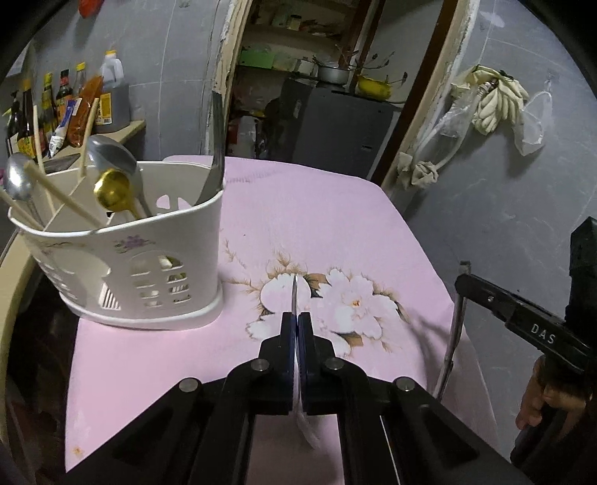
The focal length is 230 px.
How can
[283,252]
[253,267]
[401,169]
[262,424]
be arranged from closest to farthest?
[262,424]
[253,267]
[283,252]
[401,169]

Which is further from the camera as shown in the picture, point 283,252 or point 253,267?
point 283,252

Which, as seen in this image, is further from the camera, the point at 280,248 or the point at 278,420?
the point at 280,248

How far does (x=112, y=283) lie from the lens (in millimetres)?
115

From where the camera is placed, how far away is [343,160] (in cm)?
115.5

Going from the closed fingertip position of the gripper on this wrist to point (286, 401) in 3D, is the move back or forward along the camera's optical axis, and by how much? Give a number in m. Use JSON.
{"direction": "back", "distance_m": 0.066}

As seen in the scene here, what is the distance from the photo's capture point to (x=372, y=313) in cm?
24.5

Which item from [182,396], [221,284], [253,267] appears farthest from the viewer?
[253,267]

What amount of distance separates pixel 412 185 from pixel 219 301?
2.622 ft

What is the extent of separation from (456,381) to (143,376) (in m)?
0.332

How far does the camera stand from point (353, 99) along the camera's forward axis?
2.879ft

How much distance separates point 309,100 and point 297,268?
3.056 feet

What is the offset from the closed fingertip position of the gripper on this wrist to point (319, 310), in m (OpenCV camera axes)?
(0.026, 0.016, 0.099)

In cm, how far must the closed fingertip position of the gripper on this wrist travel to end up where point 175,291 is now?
8.7

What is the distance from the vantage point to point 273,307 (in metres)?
0.221

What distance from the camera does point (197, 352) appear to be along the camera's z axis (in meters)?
0.173

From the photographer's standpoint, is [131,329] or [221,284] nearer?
[131,329]

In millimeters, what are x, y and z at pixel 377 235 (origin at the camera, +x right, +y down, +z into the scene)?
(131, -39, 349)

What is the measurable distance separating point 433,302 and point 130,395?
37.0cm

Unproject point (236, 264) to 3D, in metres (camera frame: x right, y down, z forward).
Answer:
(-0.063, 0.005, 0.243)

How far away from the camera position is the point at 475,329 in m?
0.577

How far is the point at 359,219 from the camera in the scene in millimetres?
362

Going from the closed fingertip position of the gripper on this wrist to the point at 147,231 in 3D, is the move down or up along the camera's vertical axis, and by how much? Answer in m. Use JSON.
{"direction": "up", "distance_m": 0.049}

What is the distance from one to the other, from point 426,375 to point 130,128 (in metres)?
0.797

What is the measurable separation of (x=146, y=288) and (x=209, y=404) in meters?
0.102

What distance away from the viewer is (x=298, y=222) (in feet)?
1.029

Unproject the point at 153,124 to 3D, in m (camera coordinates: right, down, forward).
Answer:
(-0.428, -0.410, 0.507)
